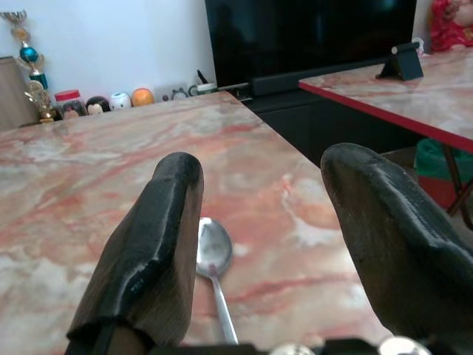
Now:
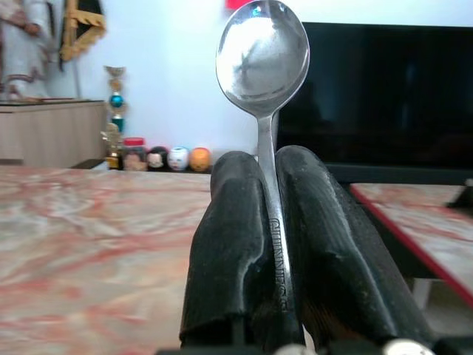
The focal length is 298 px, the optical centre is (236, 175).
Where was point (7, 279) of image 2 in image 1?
[39, 205]
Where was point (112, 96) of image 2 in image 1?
[22, 49]
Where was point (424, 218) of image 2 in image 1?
[364, 88]
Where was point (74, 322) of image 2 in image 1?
[127, 207]
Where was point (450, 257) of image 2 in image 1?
[390, 105]
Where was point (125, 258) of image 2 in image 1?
[136, 167]
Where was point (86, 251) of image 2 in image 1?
[97, 172]
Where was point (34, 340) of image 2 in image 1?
[104, 224]
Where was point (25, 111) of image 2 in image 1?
out of view
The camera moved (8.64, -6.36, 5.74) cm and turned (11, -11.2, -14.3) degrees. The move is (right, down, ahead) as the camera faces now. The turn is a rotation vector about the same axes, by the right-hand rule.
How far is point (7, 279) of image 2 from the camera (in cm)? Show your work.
In image 1: (39, 205)
Lens distortion: small
Corrected for the turn = (39, 205) rotated by (-11, 11.2, 14.3) degrees = (103, 218)
Disparity in x = 103 - 7 = 96 px
Pixels from centre = 103 - 236 = -133 px
Depth = (focal length * move right - pixels from centre * move ahead) / disparity = (298 * 8.64 - (-133) * 5.74) / 96 = (2574.72 - (-763.42)) / 96 = 3338.14 / 96 = 34.8 cm
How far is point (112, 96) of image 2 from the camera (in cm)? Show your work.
In image 1: (22, 49)
Lens distortion: small
Corrected for the turn = (22, 49) rotated by (-11, 11.2, 14.3) degrees = (134, 87)
Disparity in x = 134 - 112 = 22 px
Pixels from centre = 134 - 236 = -102 px
Depth = (focal length * move right - pixels from centre * move ahead) / disparity = (298 * 8.64 - (-102) * 5.74) / 22 = (2574.72 - (-585.48)) / 22 = 3160.2 / 22 = 143.6 cm
